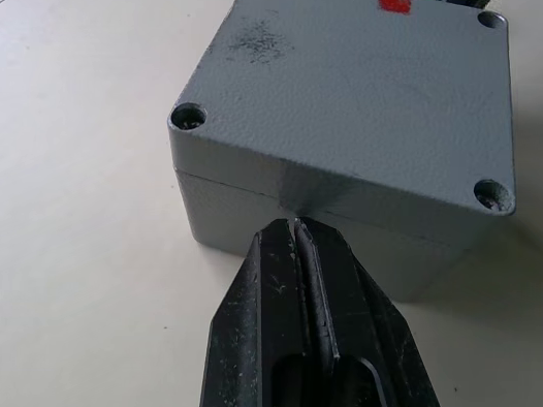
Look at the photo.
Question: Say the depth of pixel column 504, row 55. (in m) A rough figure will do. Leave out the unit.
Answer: 0.11

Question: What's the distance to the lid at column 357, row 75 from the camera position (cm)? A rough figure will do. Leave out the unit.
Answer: 10

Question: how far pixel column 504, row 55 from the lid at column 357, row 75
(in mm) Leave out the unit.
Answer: 43

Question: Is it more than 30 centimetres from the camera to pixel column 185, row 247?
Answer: Nope.

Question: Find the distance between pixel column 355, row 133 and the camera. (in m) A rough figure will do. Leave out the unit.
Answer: 0.09

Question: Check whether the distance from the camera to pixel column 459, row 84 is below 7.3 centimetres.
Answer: Nope.

